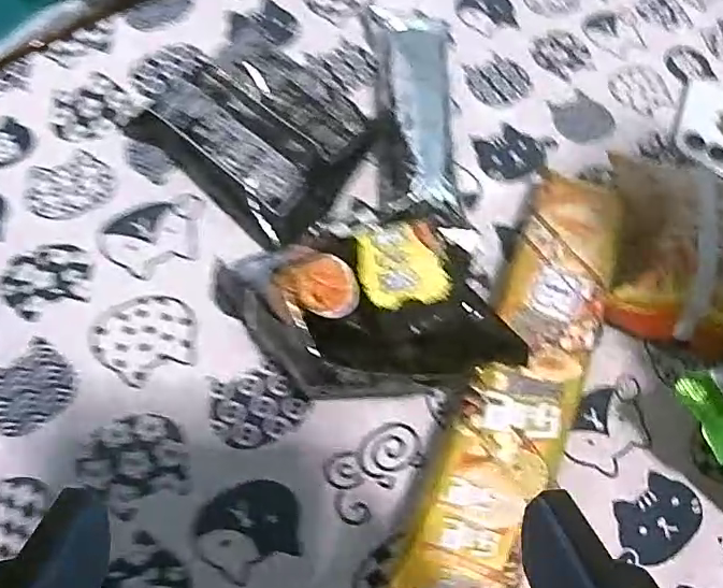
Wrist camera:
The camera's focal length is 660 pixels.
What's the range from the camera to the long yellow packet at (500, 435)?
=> 22 centimetres
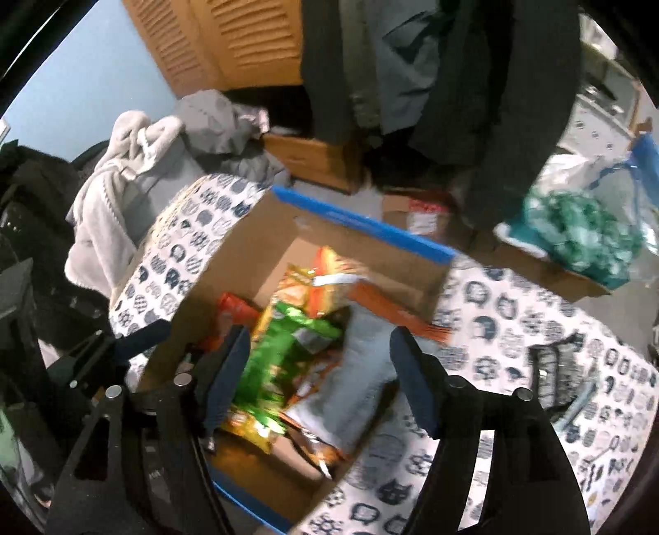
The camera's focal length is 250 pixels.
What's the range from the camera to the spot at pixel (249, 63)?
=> 51 centimetres
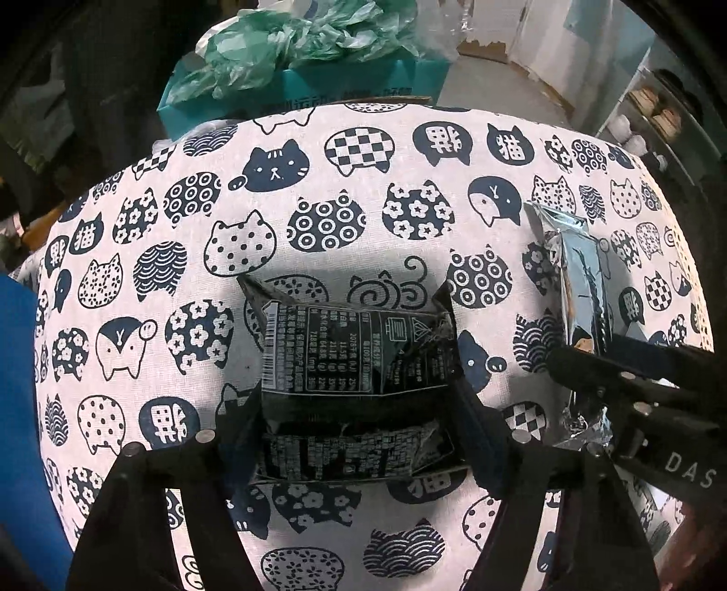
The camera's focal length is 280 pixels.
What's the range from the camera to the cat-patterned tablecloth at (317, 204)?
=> 14 centimetres
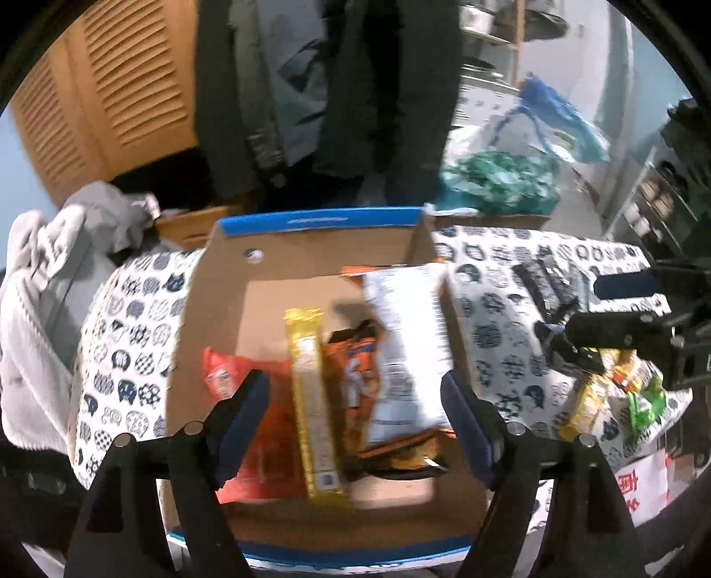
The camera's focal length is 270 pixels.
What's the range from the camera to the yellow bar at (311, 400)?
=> 24 centimetres
